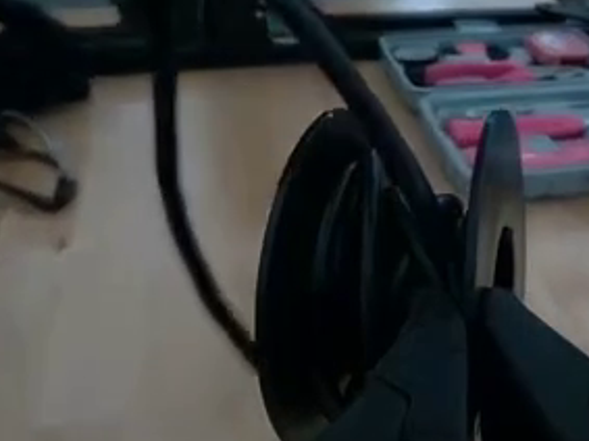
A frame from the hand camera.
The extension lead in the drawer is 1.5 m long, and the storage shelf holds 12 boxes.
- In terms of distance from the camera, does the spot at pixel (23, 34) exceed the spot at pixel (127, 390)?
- Yes.
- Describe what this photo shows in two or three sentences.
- A black spool with black cable around it is in front of the camera, above a light wood-coloured surface, with dark gripper fingers reaching in from the bottom right. An open grey case with pink-handled items lies at the top right. Some dark items, including a thin looped one, are at the left edge.
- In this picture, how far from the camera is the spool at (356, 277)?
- 12.2 centimeters.
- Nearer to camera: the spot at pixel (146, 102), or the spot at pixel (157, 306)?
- The spot at pixel (157, 306).
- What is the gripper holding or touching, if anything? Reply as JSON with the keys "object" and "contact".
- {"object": "black spool with black cable", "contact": "appears to be held by the gripper fingers"}
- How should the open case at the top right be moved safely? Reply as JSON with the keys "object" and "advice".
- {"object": "open grey case", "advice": "Close the case before lifting it, or keep it level so the contents do not fall out."}
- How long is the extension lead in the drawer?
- 1.5 m
